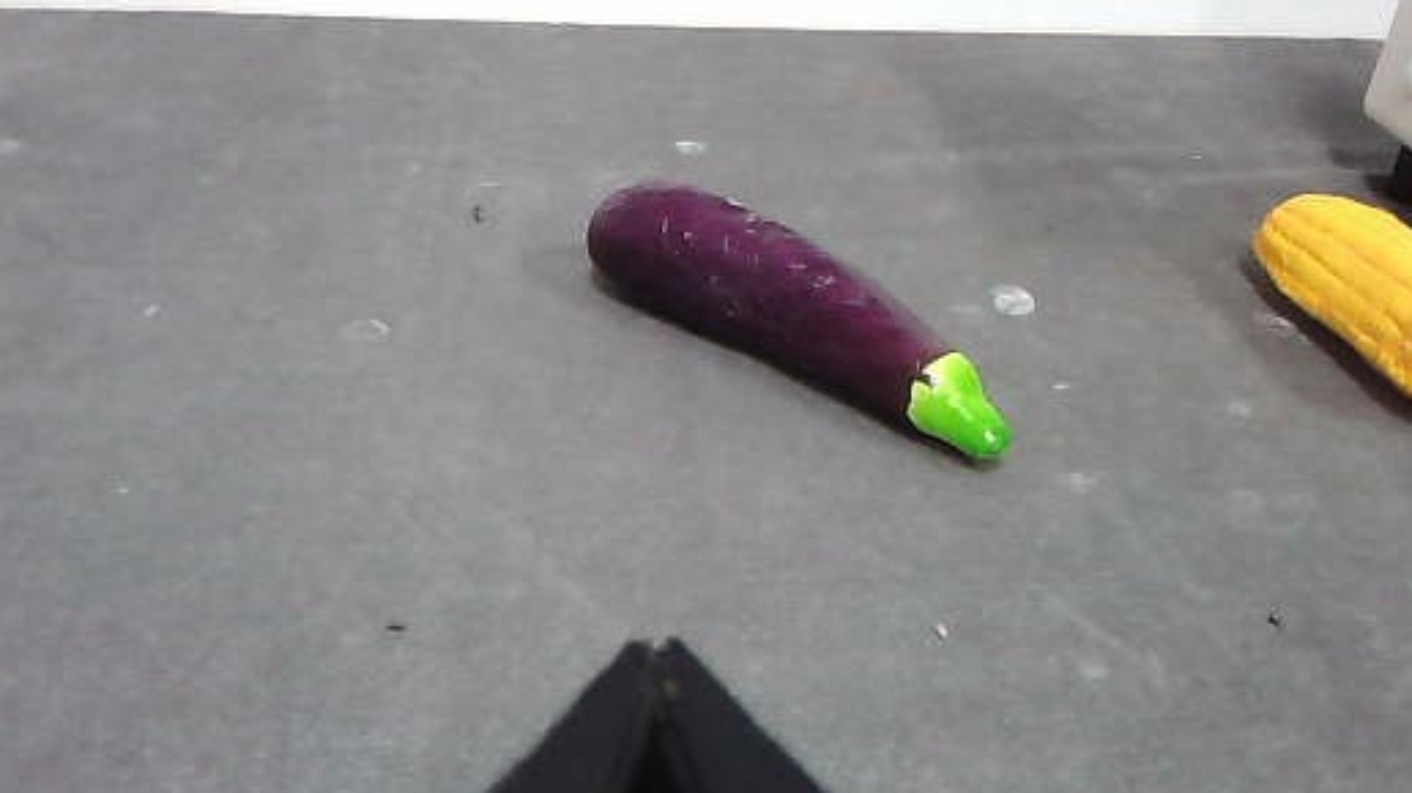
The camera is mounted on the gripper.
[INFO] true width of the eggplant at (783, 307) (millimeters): 39
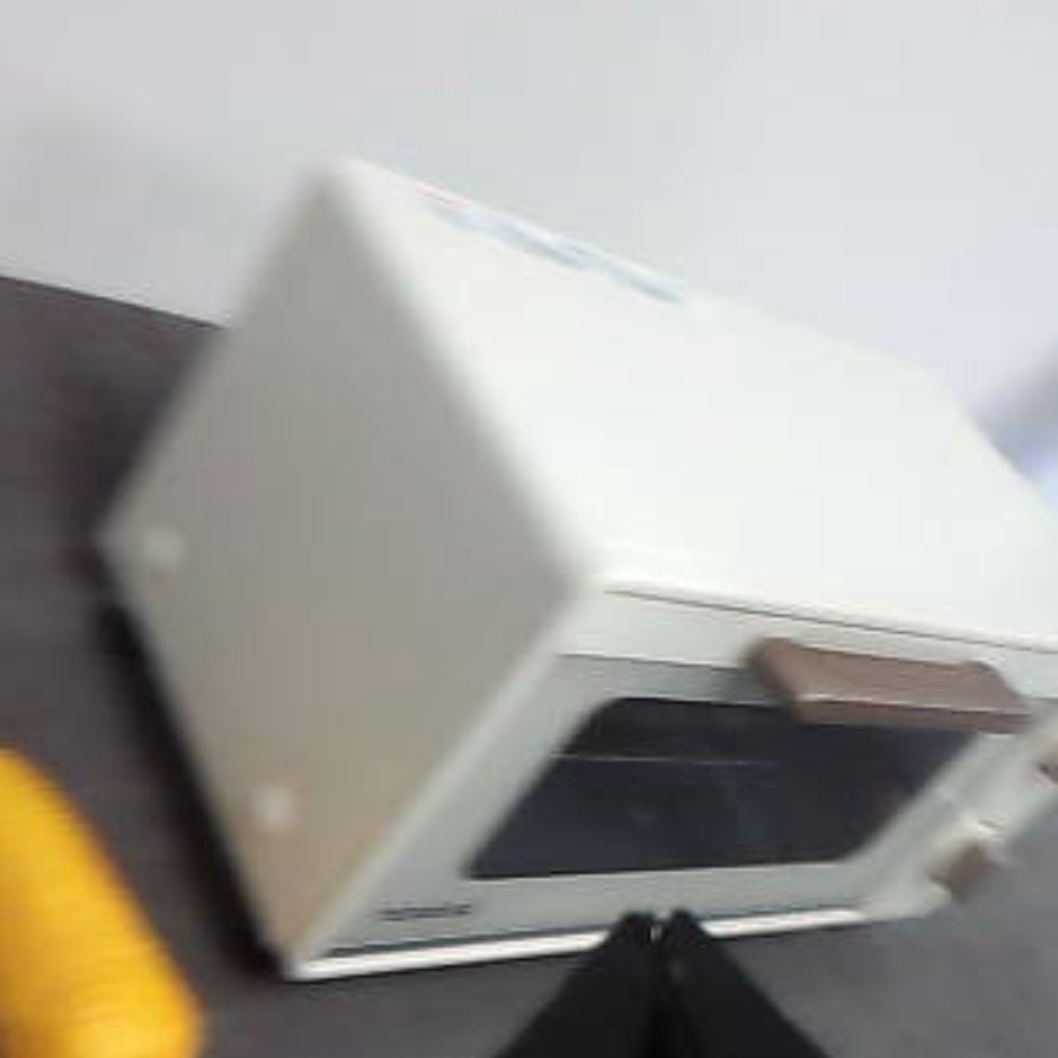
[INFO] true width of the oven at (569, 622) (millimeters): 280
